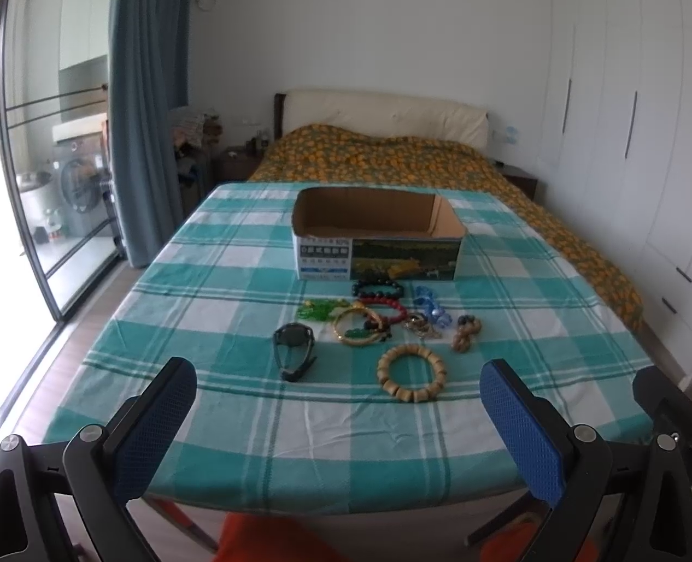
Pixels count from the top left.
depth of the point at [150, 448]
About 0.08 m.
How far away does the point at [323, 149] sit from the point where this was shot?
Around 2.20 m.
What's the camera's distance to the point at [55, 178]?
Estimated at 1.85 m.
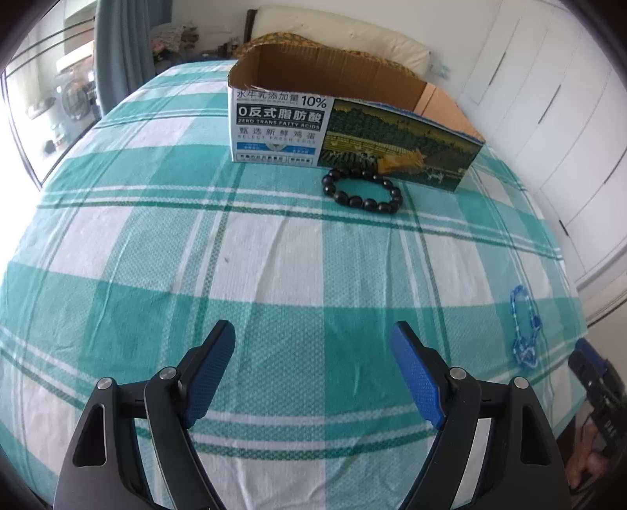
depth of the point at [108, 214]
About 0.16 m.
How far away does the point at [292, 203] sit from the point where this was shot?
Around 0.20 m.
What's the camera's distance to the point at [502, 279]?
Estimated at 0.21 m.
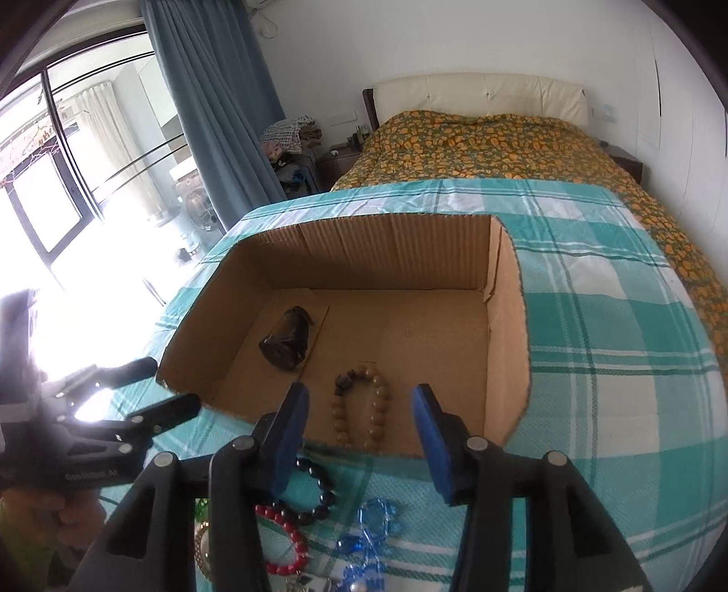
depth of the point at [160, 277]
About 2.44 m.
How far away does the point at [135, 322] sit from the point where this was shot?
Around 2.03 m.
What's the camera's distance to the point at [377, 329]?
Estimated at 0.28 m.
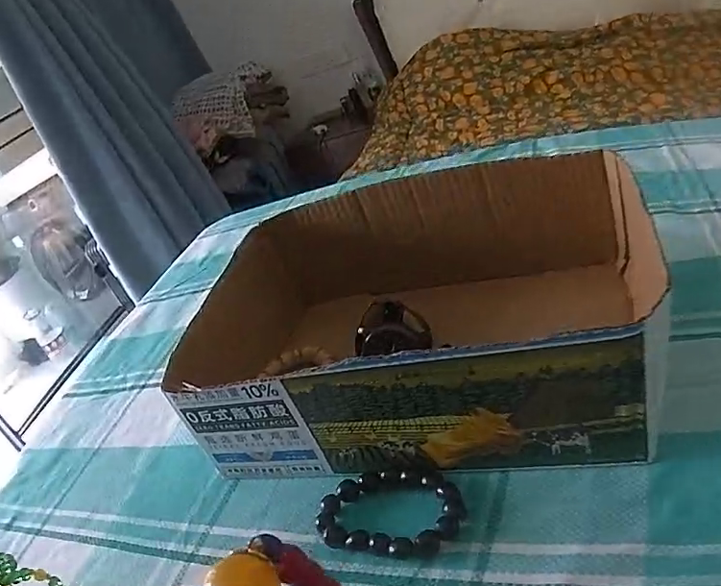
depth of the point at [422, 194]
About 0.44 m.
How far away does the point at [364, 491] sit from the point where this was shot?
Around 0.32 m.
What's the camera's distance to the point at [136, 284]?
Estimated at 1.92 m.
